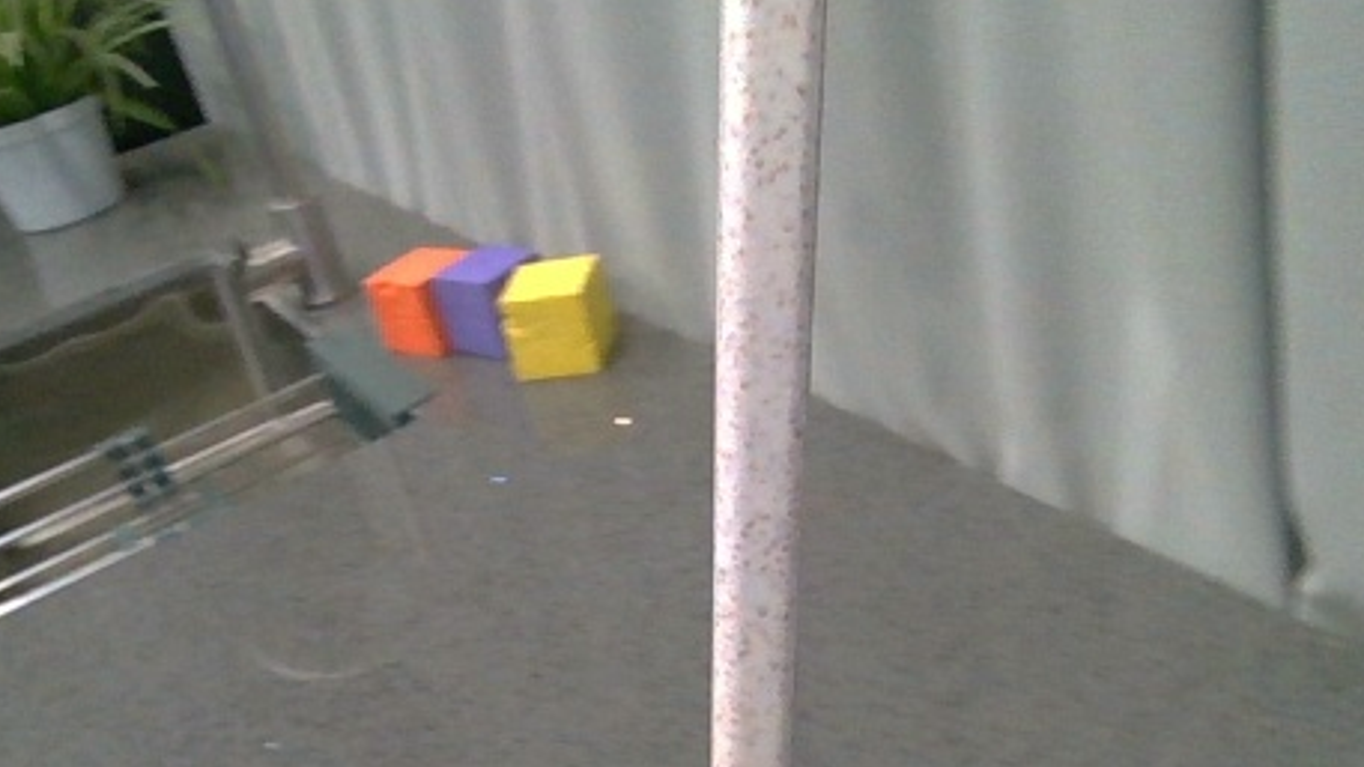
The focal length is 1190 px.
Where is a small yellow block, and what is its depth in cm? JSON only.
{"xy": [556, 314], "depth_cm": 77.7}
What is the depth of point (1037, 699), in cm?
46.5
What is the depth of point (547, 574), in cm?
61.5
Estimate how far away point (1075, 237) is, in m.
0.49
